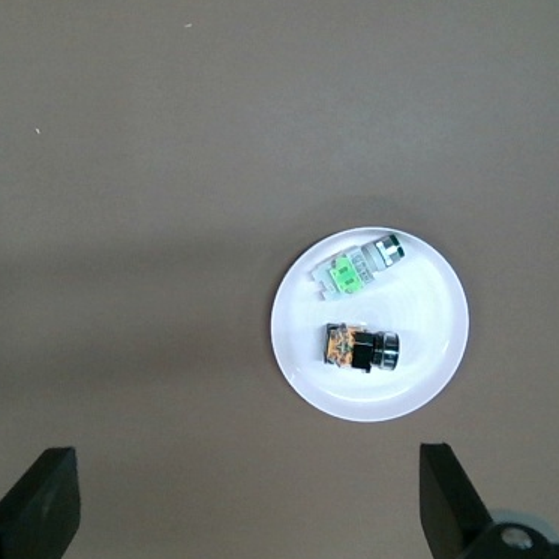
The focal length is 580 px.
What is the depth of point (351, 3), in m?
0.524
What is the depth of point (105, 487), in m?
0.563
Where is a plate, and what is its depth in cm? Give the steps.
Location: (414, 301)
Edge pixels: (272, 324), (468, 324)
Apparent span = 468 − 272 = 196 px
Physical span ≈ 18.5 cm
Distance = focal length × physical span / apparent span = 580 × 18.5 / 196 = 54.7 cm
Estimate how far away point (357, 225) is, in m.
0.544
